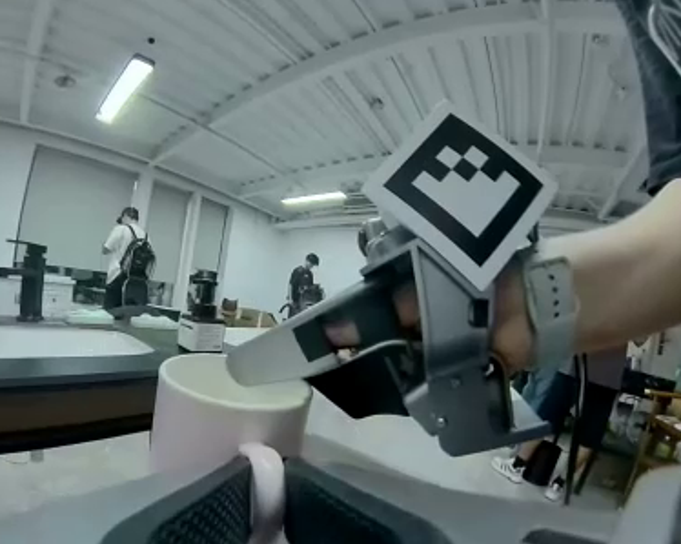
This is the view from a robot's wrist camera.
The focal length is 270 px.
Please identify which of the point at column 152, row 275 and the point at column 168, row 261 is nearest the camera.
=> It looks like the point at column 152, row 275 is nearer.
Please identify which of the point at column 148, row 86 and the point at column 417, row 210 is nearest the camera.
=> It looks like the point at column 417, row 210 is nearer.
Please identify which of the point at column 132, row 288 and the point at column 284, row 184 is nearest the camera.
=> It looks like the point at column 132, row 288 is nearer.
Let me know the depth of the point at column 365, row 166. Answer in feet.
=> Roughly 12.4 ft from the viewpoint.
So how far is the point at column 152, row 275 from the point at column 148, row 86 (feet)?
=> Approximately 6.7 ft.
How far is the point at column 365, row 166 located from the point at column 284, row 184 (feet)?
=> It comes to 4.3 ft.
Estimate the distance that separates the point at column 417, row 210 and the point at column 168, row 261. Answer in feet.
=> Just about 15.5 ft.
